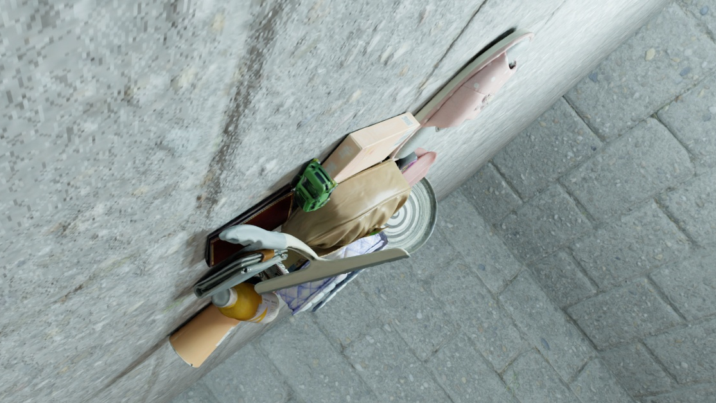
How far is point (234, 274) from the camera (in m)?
0.867
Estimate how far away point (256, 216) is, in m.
0.720
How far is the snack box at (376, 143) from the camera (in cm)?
77.8
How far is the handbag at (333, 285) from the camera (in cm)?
101.8
